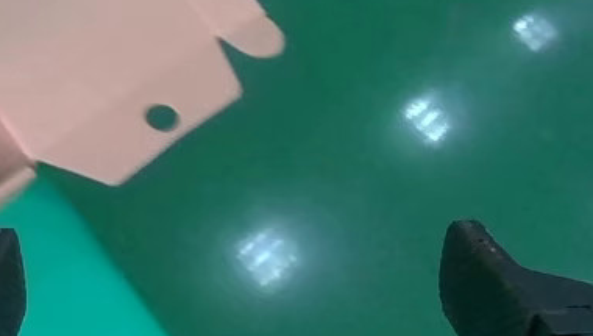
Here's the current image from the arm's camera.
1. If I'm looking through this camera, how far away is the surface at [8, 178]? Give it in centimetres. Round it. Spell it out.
forty-three centimetres
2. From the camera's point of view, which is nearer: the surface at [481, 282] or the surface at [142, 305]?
the surface at [481, 282]
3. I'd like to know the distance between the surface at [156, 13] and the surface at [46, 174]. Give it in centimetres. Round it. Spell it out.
fifteen centimetres
